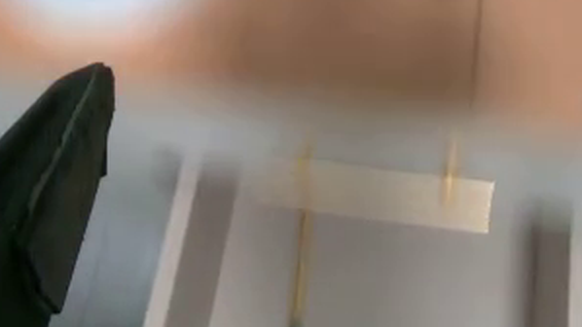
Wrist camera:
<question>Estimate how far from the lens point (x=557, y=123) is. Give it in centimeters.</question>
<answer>25.5</answer>
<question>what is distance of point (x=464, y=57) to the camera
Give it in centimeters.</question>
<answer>26.9</answer>
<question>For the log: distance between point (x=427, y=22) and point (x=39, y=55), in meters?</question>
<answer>0.183</answer>
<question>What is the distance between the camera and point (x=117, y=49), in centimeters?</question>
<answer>29.7</answer>
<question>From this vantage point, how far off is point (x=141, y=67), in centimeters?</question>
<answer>29.2</answer>
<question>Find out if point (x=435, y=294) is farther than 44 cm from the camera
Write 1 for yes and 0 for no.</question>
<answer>1</answer>
